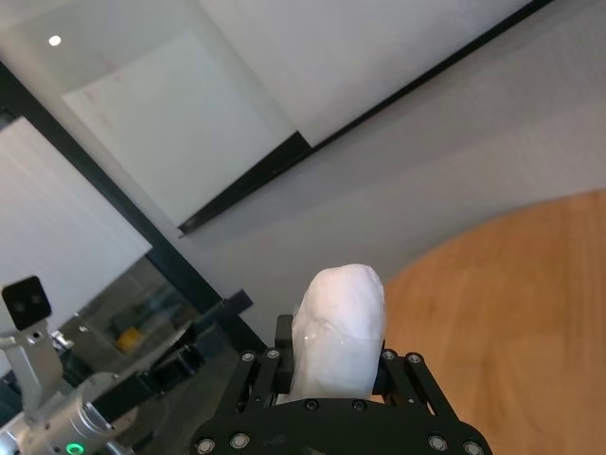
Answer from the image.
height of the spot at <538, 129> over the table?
It's 0.108m up.
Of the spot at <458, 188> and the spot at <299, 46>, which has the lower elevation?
It's the spot at <458, 188>.
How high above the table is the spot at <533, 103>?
Its height is 0.143m.
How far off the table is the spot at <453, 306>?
It's 0.000m up.
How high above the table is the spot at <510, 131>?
Its height is 0.119m.
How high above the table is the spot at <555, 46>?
It's 0.193m up.
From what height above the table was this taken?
It's 0.304m up.
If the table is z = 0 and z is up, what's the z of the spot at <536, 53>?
Its height is 0.196m.
